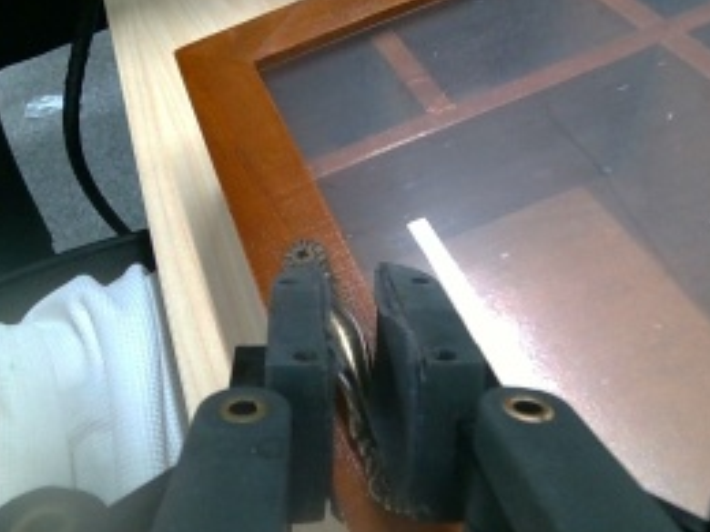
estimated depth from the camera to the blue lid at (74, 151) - No blue lid in view
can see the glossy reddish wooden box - Yep
